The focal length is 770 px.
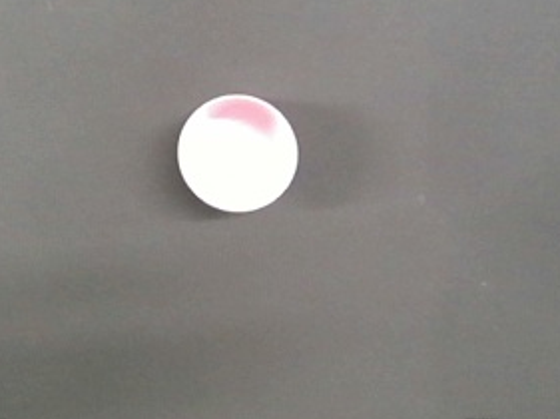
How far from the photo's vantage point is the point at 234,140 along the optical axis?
553mm

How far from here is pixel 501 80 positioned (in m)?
0.575

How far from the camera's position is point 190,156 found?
542 millimetres

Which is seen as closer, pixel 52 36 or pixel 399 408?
pixel 52 36

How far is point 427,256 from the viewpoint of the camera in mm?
604

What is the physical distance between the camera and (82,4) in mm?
552

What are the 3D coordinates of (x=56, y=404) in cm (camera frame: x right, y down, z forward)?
(-17.9, 15.5, 62.2)

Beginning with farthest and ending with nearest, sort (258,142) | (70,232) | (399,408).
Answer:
(399,408)
(70,232)
(258,142)

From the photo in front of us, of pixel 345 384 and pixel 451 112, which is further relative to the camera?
pixel 345 384

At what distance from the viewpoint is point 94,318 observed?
1.990ft

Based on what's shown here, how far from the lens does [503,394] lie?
633 mm

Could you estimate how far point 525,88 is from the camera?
1.892ft

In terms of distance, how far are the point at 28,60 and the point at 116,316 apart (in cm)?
20.6

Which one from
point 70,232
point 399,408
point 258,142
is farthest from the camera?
point 399,408

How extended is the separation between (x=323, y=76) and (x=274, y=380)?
0.798 feet

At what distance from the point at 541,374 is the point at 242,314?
24.7 centimetres

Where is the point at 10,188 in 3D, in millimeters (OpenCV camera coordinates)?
(-204, -16, 581)

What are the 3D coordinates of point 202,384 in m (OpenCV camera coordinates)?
(-0.062, 0.139, 0.622)

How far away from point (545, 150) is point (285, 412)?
0.951 feet

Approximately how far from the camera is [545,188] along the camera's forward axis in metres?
0.595

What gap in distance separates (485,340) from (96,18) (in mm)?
389

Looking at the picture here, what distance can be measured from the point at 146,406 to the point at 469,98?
0.350 meters

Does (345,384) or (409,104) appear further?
(345,384)
